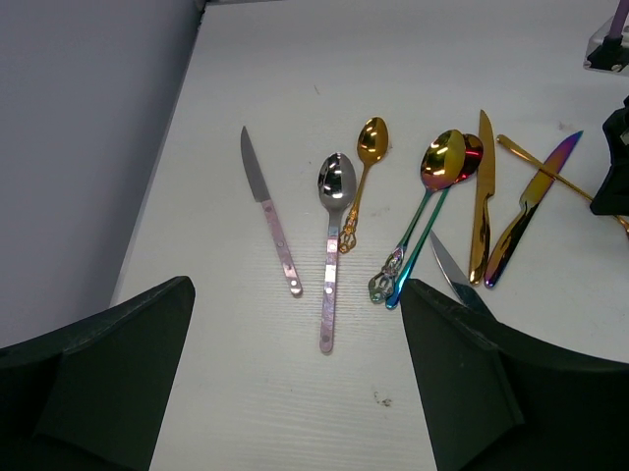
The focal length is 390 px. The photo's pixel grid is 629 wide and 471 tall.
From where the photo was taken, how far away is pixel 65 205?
0.381 metres

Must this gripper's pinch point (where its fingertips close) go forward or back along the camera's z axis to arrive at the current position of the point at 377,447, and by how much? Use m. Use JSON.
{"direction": "forward", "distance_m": 0.167}

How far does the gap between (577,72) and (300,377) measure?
18.48 inches

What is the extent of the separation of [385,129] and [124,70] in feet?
1.057

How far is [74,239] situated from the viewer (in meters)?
0.394

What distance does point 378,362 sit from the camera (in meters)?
0.345

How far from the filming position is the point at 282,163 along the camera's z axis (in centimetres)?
45.4

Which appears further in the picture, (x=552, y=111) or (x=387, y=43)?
(x=387, y=43)

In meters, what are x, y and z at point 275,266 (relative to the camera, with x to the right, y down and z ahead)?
(-0.036, 0.026, 0.400)

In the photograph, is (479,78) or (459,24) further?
(459,24)

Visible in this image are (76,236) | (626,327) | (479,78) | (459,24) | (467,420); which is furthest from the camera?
(459,24)

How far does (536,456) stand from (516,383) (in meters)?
0.013

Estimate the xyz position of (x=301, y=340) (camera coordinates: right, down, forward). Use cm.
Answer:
(-0.9, 9.4, 36.4)

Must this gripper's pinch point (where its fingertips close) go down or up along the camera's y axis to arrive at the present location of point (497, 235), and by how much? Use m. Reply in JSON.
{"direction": "up", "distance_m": 0.023}

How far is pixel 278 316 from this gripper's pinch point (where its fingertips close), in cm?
23.5

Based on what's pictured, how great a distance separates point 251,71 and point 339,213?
26.5 centimetres

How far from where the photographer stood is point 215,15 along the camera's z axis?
0.596 m

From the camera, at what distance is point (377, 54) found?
508 millimetres

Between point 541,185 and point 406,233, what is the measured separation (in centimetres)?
14.8

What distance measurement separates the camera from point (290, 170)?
448 mm

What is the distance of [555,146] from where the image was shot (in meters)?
0.411

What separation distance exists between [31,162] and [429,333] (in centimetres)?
38.0

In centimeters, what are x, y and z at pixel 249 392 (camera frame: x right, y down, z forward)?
(-5.6, 13.9, 35.0)

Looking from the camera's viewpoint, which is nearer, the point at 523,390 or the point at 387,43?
the point at 523,390

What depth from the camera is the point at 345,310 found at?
37.0 cm

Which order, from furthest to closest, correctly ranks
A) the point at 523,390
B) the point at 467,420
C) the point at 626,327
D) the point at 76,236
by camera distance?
1. the point at 76,236
2. the point at 626,327
3. the point at 467,420
4. the point at 523,390

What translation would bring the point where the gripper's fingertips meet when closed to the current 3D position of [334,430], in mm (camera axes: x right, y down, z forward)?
(26, 145, 178)
